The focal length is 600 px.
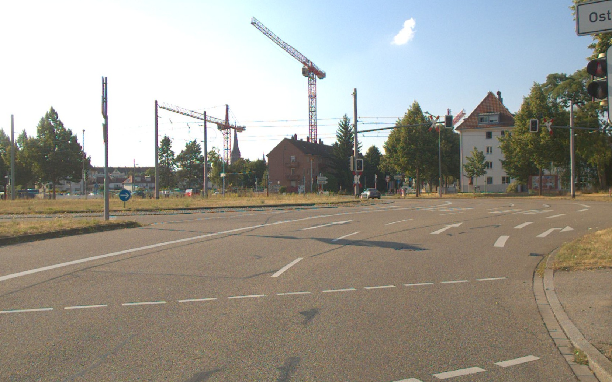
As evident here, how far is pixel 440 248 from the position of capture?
14233 millimetres

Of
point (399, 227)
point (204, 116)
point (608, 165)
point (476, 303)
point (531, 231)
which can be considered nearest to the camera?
point (476, 303)

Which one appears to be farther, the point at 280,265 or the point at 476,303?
the point at 280,265

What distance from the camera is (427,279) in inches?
383

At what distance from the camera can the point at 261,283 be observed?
367 inches

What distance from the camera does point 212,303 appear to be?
773cm

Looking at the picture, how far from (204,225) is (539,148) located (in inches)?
1886

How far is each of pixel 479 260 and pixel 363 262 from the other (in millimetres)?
2385

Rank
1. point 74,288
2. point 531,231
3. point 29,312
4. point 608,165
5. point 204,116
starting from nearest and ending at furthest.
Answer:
point 29,312 → point 74,288 → point 531,231 → point 204,116 → point 608,165

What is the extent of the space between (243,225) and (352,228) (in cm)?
422

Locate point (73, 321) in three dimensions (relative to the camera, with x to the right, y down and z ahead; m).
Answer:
(-2.61, 1.40, 6.69)

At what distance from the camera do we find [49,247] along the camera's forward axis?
1457cm

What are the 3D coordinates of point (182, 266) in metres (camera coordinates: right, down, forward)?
(-2.32, 1.35, 11.16)

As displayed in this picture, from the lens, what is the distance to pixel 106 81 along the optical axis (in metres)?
21.3

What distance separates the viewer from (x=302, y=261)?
468 inches

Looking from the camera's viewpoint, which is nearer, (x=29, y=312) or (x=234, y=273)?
(x=29, y=312)

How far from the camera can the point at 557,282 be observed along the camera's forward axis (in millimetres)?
9481

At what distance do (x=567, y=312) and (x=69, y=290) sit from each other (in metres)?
6.75

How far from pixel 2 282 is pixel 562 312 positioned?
26.6 ft

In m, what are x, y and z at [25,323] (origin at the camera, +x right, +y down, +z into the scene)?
(-3.10, 1.40, 6.57)

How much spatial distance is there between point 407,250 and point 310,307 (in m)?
6.76

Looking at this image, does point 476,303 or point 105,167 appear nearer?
point 476,303

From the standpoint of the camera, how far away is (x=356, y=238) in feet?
55.8
